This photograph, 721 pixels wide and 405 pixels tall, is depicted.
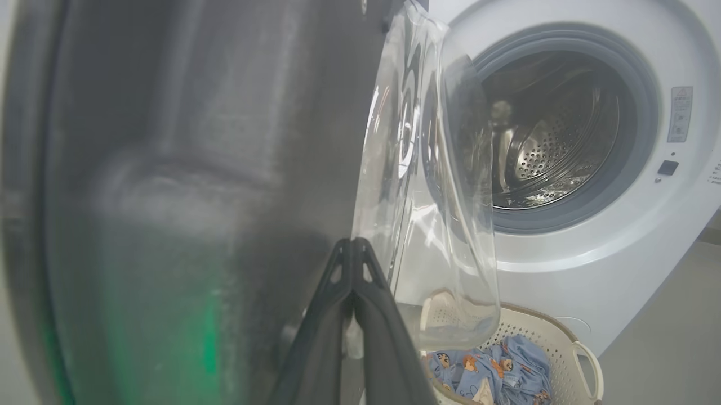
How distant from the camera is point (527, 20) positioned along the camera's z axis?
1.194ft

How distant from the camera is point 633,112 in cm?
37.8

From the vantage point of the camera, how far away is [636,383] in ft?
1.802

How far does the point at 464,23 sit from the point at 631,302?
0.574m

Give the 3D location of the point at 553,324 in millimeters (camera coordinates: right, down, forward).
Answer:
(376, 250, 531)

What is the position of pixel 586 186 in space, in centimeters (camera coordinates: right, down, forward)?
(37.5, -1.5, 45.5)

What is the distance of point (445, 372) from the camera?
49.3cm

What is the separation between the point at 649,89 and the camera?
0.359 m

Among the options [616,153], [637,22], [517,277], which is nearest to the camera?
[637,22]

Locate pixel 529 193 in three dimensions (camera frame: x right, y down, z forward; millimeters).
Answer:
(301, -3, 492)

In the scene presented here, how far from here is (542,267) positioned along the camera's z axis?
1.704 ft

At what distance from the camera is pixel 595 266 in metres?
0.481

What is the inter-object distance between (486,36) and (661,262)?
1.550ft

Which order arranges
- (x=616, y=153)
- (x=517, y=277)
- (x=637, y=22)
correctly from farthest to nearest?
1. (x=517, y=277)
2. (x=616, y=153)
3. (x=637, y=22)

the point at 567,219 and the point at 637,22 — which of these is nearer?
the point at 637,22

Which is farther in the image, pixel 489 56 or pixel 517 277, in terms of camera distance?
pixel 517 277

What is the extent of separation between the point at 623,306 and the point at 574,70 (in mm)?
445

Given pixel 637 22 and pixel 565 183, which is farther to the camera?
pixel 565 183

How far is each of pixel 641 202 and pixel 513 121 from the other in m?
0.242

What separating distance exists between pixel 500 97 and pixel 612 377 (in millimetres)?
636

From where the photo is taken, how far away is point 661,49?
0.334 meters

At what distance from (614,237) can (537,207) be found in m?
0.131

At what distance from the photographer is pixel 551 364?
0.526m
